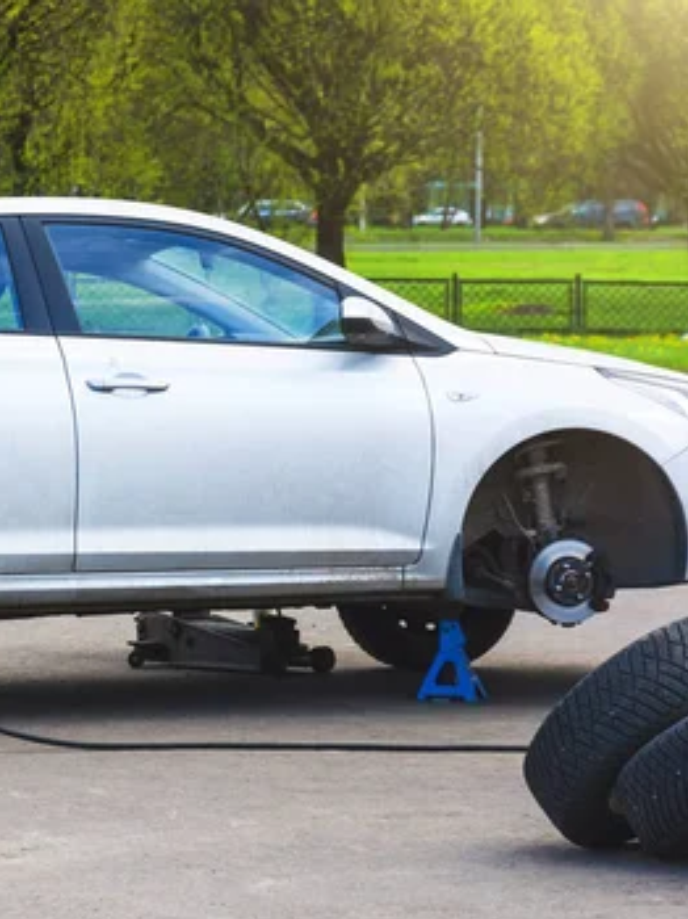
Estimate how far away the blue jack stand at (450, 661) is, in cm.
973.4
